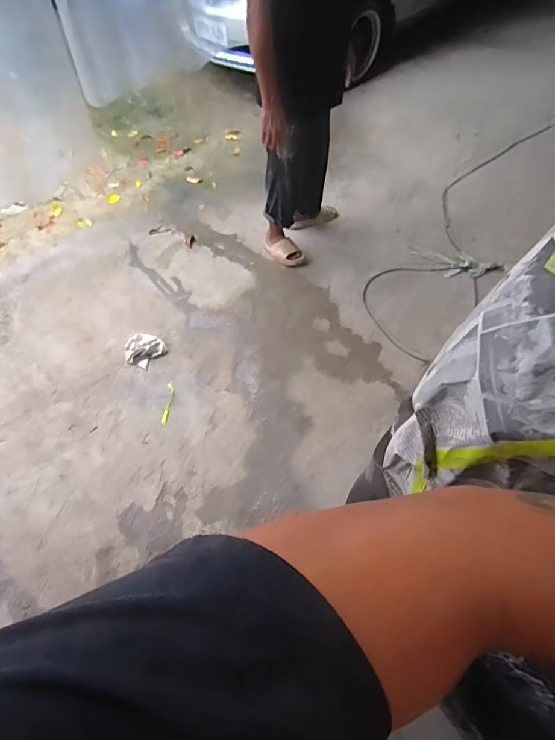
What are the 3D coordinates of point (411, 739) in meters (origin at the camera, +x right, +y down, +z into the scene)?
(0.353, 0.979, 1.031)

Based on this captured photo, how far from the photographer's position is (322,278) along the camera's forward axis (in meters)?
2.098

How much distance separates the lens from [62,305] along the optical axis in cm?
202.6

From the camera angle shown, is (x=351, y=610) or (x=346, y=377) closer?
(x=351, y=610)

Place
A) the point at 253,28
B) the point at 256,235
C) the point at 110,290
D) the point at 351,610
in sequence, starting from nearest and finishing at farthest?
the point at 351,610 → the point at 253,28 → the point at 110,290 → the point at 256,235

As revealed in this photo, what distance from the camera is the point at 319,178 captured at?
202.0 cm

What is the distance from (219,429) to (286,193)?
3.427 feet

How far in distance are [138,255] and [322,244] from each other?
38.52 inches

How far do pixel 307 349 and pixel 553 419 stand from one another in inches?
60.24

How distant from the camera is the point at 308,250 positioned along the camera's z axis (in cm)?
217.9

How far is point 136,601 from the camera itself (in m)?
0.133

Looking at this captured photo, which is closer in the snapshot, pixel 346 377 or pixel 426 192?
pixel 346 377

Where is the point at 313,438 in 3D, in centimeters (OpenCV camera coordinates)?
(13.1, 27.1, 159.3)

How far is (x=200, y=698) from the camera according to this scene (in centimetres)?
11.7

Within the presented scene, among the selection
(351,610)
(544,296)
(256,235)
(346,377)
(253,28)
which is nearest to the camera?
(351,610)

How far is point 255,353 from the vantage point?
1797mm

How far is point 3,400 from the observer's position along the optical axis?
1608 mm

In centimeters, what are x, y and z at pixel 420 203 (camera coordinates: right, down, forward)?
(74.1, -86.2, 239.1)

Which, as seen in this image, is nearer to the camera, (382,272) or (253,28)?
(253,28)

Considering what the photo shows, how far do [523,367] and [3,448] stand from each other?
1.757m

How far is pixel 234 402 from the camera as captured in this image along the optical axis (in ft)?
5.422

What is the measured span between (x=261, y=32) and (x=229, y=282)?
3.075 feet
